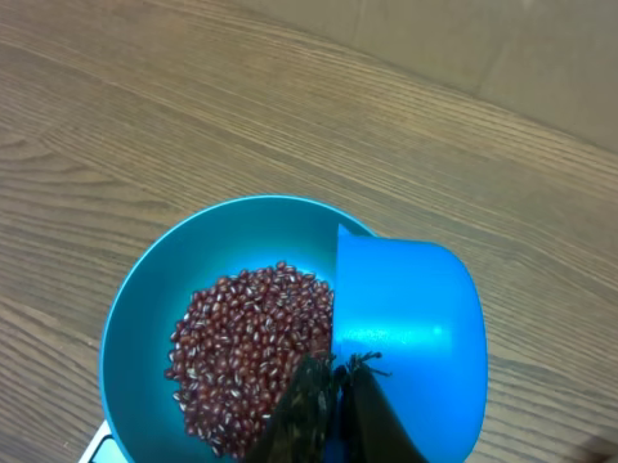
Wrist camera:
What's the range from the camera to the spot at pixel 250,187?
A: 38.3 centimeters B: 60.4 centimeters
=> A: 38.3 centimeters
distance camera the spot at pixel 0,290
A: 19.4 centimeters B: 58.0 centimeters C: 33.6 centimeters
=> C: 33.6 centimeters
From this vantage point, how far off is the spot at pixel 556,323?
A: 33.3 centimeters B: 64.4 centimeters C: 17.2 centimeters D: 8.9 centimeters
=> A: 33.3 centimeters
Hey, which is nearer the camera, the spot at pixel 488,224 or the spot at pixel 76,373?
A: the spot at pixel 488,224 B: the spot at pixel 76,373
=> B: the spot at pixel 76,373
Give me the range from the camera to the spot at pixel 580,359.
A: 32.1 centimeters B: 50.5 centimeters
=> A: 32.1 centimeters
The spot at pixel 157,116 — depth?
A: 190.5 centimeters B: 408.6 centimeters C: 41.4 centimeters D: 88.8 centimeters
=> C: 41.4 centimeters
